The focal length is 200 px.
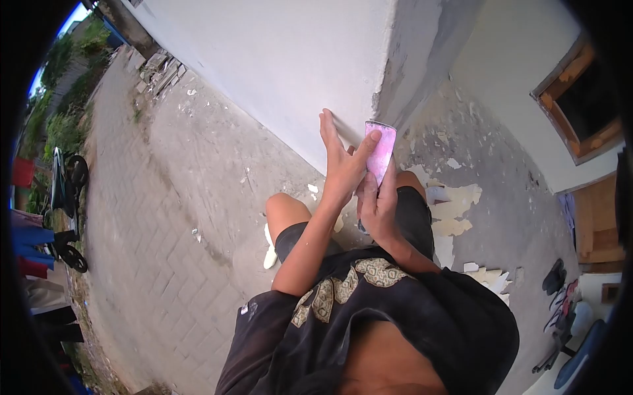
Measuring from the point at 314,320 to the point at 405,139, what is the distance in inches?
30.30

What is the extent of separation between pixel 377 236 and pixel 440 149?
0.681 m

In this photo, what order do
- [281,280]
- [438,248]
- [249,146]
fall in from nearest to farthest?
1. [281,280]
2. [438,248]
3. [249,146]

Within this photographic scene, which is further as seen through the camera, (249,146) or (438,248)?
(249,146)

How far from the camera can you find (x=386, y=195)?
288 millimetres

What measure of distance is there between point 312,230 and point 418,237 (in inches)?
14.61

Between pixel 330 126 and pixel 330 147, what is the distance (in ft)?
0.123

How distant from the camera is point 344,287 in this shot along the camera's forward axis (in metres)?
0.325

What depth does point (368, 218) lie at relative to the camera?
0.301 m

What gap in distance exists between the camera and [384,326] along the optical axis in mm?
198

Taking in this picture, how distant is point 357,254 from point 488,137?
2.930 feet

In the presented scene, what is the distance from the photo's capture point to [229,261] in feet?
2.980

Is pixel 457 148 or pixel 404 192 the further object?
pixel 457 148

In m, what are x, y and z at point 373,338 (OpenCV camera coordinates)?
(0.059, 0.161, 0.188)

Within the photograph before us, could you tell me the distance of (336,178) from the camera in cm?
27.9

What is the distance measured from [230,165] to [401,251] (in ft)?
3.003

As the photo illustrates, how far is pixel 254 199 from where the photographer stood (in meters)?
0.924

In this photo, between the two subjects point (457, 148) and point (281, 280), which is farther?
point (457, 148)

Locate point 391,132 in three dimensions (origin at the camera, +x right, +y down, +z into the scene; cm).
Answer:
(9.0, -8.7, 24.3)

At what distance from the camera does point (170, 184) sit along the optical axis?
1.032 m

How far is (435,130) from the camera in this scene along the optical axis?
77.1cm

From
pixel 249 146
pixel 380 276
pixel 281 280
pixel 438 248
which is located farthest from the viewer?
pixel 249 146

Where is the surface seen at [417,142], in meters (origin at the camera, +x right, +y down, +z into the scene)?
(0.413, -0.243, 0.784)
